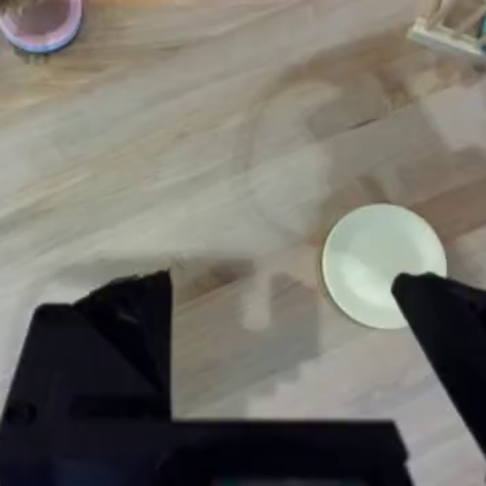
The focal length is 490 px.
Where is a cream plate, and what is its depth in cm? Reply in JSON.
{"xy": [384, 243], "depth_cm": 45.4}
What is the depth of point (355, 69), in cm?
48.2
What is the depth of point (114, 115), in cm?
46.6
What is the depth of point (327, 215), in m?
0.462
